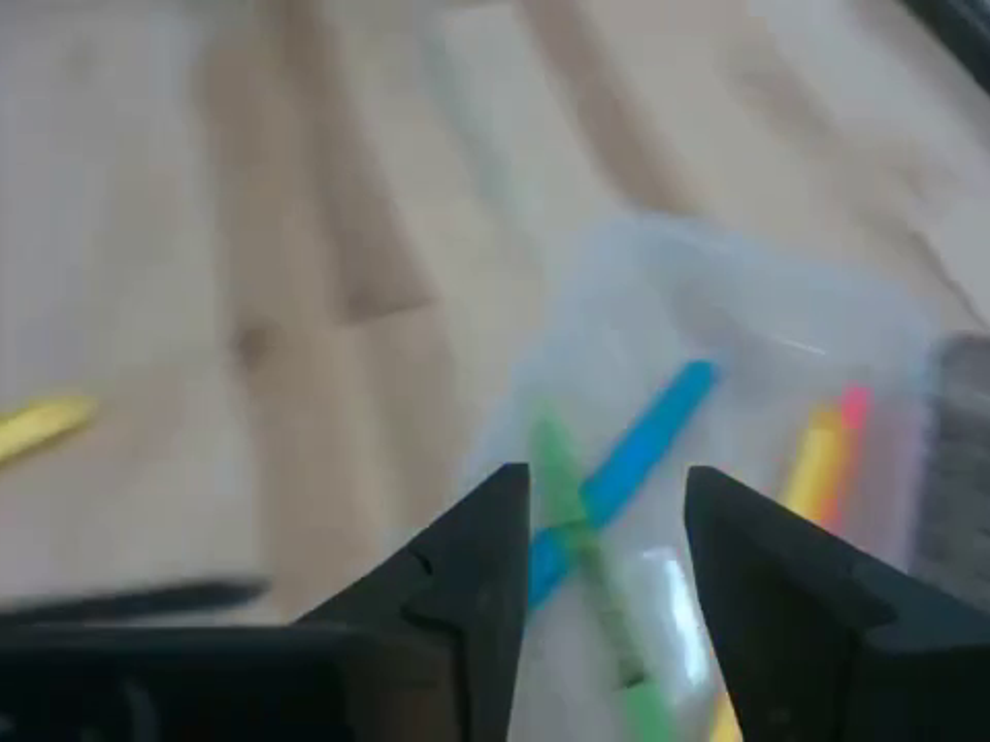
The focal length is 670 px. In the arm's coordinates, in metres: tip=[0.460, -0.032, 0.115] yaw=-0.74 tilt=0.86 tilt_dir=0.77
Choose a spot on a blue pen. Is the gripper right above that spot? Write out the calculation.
Blue pen: pixel (632, 464)
Where the gripper would land: (553, 612)
Gap right in the picture ≈ 0.026 m
Gap up in the picture ≈ 0.048 m
Picture right, in the arm's axes = (cos(yaw), sin(yaw)) = (cos(-0.74), sin(-0.74)) = (0.738, -0.674)
Picture up, in the arm's axes = (-sin(yaw), cos(yaw)) = (0.674, 0.738)
Move = gap right × picture right + gap up × picture up = 0.026 × (0.738, -0.674) + 0.048 × (0.674, 0.738) = (0.052, 0.018) m
Target = tip + move = (0.460, -0.032) + (0.052, 0.018) = (0.512, -0.014) m
Distance to move = √(0.052² + 0.018²) = 0.055 m
Lined up (within 0.02 m)? 0.055 ≥ 0.02, so no
